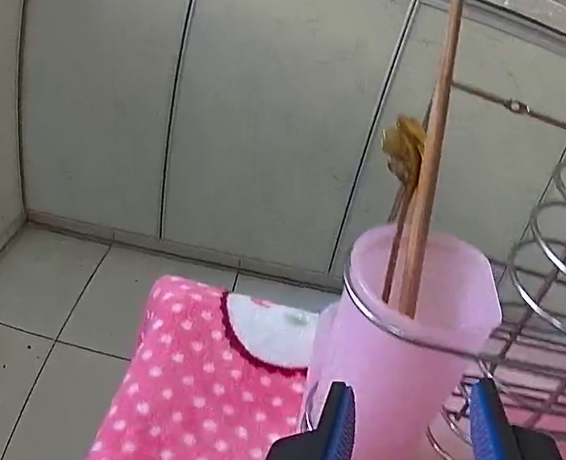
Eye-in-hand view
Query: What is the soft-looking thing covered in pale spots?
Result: It is a bright pink fabric item, like a blanket or cloth.
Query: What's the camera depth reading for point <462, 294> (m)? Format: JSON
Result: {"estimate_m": 0.183}
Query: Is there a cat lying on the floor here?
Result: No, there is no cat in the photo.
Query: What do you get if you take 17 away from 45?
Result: Taking 17 away from 45 leaves 28.
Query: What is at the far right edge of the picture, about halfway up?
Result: It is part of a metal wire rack with coiled loops.
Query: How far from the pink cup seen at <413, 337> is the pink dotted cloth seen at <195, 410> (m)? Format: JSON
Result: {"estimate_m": 0.187}
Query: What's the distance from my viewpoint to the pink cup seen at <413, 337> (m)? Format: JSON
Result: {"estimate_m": 0.161}
